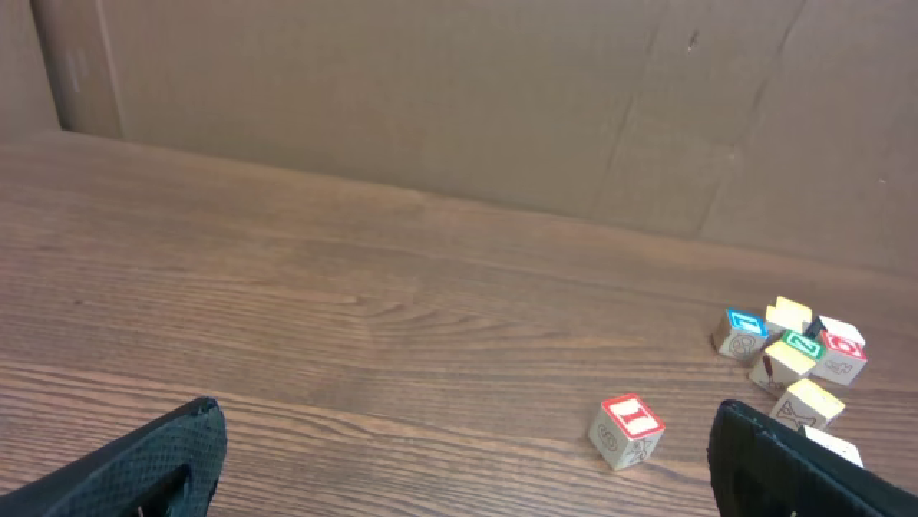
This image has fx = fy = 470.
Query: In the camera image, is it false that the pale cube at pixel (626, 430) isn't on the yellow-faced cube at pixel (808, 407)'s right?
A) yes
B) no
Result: B)
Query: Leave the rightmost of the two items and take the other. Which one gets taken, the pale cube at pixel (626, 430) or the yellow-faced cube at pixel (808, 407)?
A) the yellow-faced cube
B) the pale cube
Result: B)
